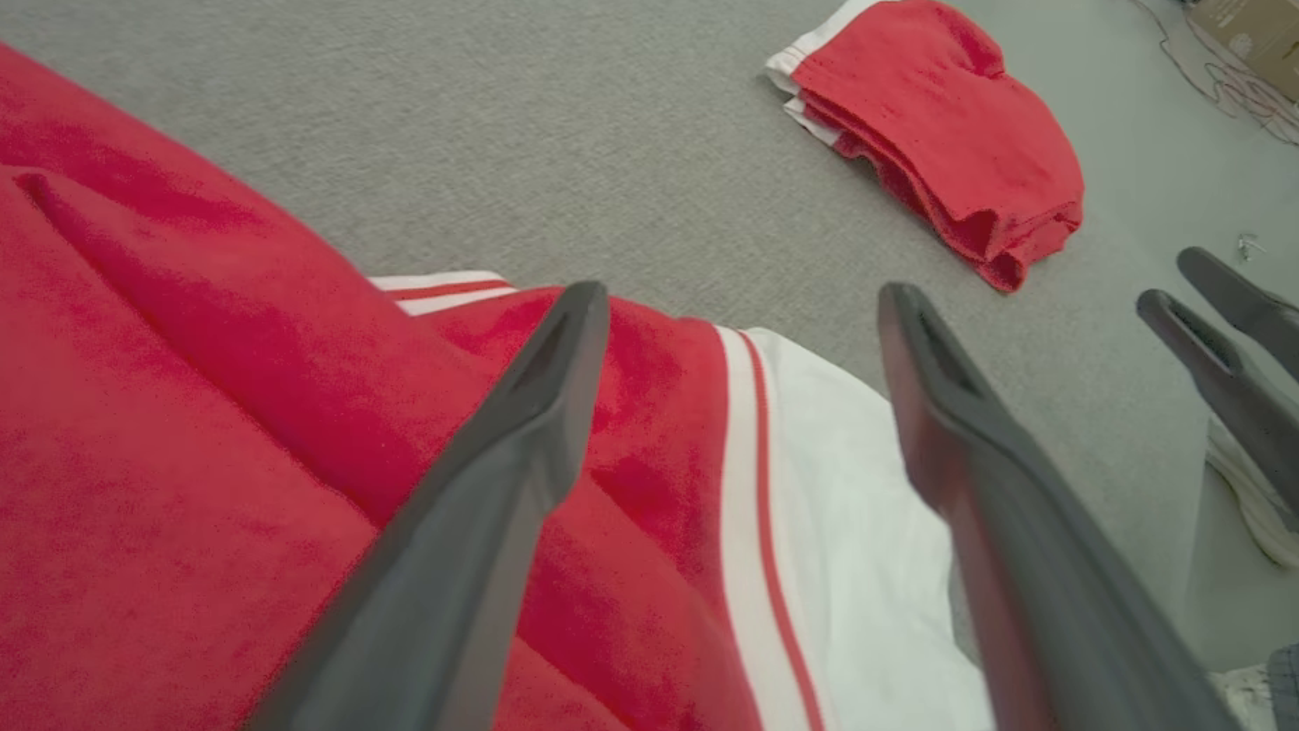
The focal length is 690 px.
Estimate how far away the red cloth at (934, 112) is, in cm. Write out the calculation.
True span ≈ 16.7 cm
Edges: (840, 31), (1073, 231)
Span in the image = √((1073 − 840)² + (231 − 31)²) = 307 px
Distance from the camera = focal length × true span / span in the image = 690 × 16.7 / 307 = 37.5 cm
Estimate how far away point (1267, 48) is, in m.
2.726
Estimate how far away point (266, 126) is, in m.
0.215
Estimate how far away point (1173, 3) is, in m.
2.877
